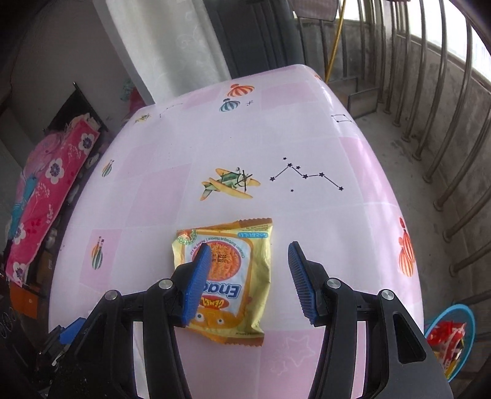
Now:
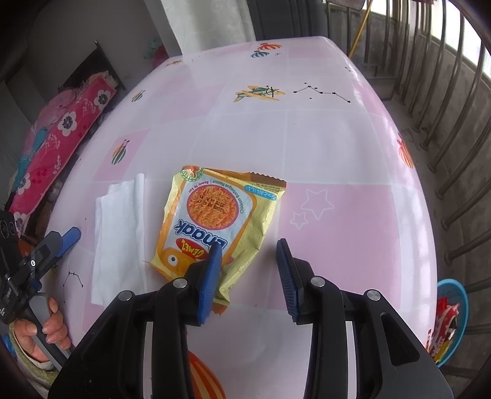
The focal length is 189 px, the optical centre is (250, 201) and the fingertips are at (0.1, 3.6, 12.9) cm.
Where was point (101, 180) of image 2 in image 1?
[88, 285]
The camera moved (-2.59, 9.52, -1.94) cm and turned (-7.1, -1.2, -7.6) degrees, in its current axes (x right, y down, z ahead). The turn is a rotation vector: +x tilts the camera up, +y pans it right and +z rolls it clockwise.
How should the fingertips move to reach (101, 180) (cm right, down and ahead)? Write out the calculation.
Same point in image 1: (88, 285)
Lens distortion: too large to triangulate
Estimated depth: about 20.7 cm
Right of the camera: about -21.4 cm
Down from the camera: about -3.1 cm
Offset = (right, down, depth) - fingertips = (-21.4, -3.1, 20.7) - (0.1, 3.6, 12.9) = (-21.5, -6.7, 7.8) cm
Between the fingers? no
